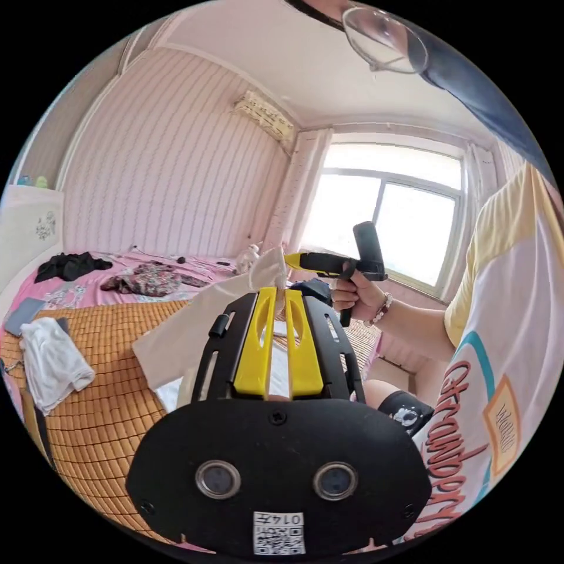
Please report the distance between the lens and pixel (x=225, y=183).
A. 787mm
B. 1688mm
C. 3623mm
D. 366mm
B.
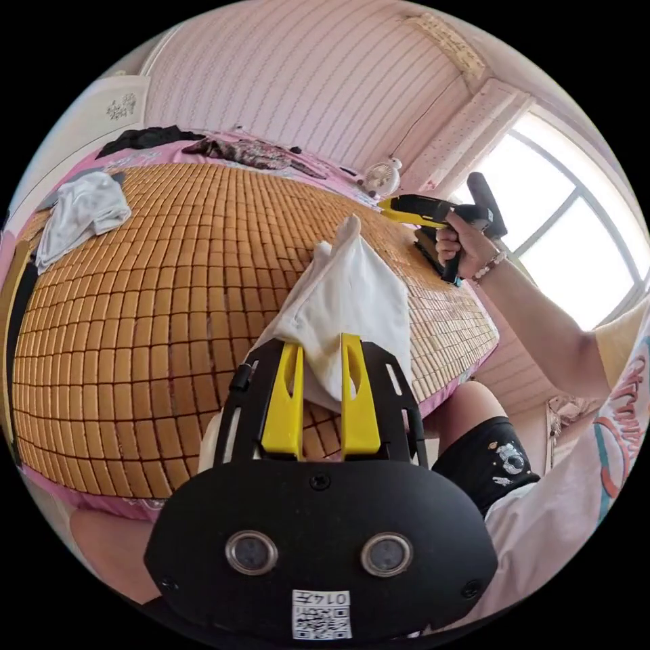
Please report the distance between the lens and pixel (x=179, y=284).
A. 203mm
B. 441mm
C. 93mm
A.
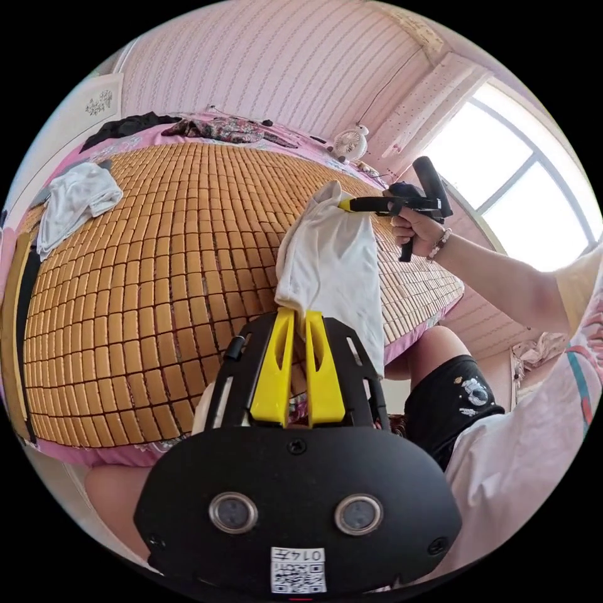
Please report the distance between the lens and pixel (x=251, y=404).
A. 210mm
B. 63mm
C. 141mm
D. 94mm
B.
